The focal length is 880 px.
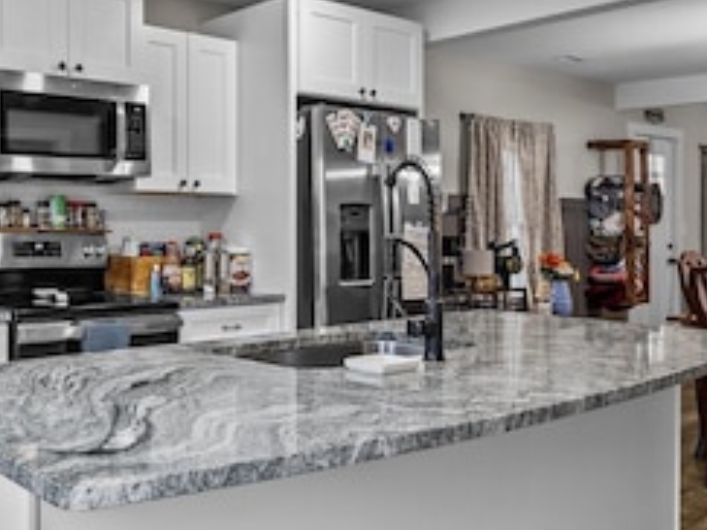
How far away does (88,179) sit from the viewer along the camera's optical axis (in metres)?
3.65

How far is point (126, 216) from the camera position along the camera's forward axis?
4.26 metres

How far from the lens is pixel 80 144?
3582mm

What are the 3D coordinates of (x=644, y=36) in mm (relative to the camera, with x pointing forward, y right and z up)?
(6121, 1773, 1462)

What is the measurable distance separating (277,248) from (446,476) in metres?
2.44

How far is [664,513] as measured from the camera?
9.19 ft

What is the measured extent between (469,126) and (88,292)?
10.8 feet

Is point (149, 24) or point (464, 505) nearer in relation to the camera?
point (464, 505)

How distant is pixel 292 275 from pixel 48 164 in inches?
50.9

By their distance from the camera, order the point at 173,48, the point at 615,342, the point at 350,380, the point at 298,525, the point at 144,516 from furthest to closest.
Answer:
the point at 173,48, the point at 615,342, the point at 350,380, the point at 298,525, the point at 144,516

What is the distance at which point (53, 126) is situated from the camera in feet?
11.4

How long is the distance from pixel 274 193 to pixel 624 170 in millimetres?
4393

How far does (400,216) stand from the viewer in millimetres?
4553

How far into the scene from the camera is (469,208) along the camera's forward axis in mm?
6285

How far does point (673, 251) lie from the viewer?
8.67 meters

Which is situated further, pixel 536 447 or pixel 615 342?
pixel 615 342

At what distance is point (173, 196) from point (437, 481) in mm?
2888

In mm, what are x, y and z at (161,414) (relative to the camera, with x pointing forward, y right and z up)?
(1458, -326, -252)

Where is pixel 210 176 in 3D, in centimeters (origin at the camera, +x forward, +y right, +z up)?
(427, -71, 44)

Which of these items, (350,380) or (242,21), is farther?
(242,21)

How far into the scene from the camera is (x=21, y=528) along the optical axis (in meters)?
1.19

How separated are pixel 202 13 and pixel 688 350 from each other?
3.15 metres

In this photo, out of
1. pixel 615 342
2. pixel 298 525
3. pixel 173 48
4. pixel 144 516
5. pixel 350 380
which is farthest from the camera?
pixel 173 48
